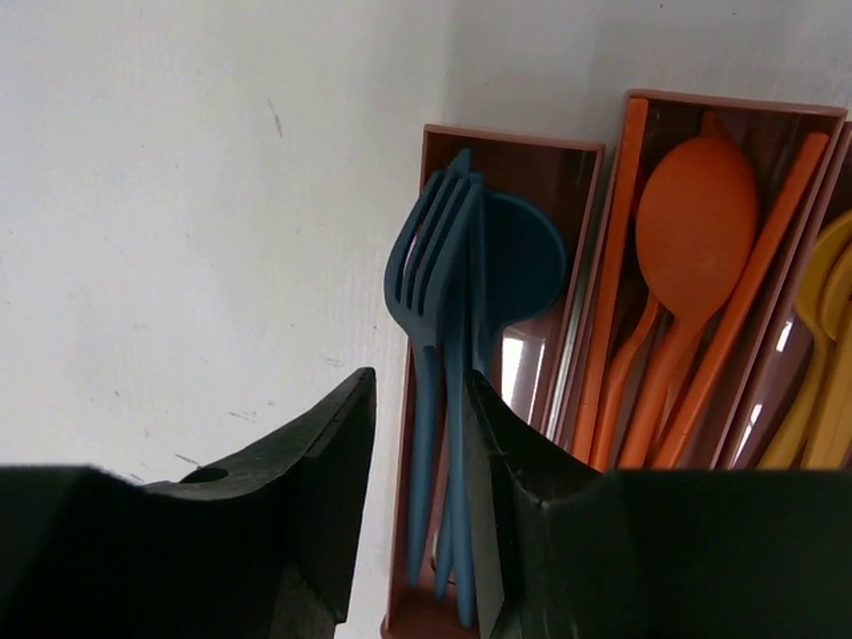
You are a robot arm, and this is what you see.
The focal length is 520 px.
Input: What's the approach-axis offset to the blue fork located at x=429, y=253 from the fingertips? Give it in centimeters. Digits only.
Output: 2
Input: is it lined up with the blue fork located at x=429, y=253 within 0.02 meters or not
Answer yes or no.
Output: No.
